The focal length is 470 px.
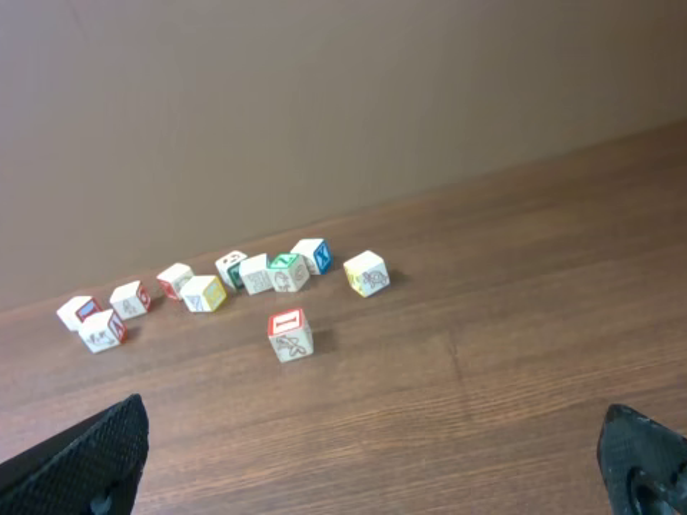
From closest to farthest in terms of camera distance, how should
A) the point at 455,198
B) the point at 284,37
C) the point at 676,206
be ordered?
the point at 676,206 < the point at 284,37 < the point at 455,198

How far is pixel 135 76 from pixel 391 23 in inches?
11.78

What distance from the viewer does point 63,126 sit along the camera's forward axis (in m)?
0.571

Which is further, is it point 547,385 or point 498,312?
point 498,312

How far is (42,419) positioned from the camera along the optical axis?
0.435 m

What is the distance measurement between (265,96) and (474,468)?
18.24 inches

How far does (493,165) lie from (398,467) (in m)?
0.450

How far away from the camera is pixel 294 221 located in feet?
2.110

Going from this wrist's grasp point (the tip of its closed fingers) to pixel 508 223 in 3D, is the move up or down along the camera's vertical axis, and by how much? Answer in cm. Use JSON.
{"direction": "up", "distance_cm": 7.1}

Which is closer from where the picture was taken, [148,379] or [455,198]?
[148,379]

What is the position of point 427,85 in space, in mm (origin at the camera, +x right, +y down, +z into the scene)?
(103, -210, 559)

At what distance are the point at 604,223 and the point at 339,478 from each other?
34.3cm

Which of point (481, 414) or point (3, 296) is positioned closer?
point (481, 414)

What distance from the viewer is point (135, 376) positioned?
0.449m

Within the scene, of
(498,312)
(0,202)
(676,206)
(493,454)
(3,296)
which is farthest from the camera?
(3,296)

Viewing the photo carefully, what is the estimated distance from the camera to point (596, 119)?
1.923 ft

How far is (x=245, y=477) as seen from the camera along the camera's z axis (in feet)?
1.025

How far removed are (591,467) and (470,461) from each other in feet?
0.218

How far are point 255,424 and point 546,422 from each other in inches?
8.05

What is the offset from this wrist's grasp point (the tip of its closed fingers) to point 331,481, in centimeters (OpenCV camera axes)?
(-1.3, 10.4, 19.4)

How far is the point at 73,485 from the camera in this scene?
7.6cm

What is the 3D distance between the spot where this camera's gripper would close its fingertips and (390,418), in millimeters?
236

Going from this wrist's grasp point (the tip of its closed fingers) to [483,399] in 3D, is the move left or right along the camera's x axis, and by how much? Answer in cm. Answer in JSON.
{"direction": "right", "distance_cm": 8.8}

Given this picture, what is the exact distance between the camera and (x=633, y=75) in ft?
1.834

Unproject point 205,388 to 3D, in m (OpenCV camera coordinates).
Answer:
(-0.116, 0.111, 0.403)

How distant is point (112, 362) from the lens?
0.484 metres

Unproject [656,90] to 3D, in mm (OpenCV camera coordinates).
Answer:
(405, -216, 569)
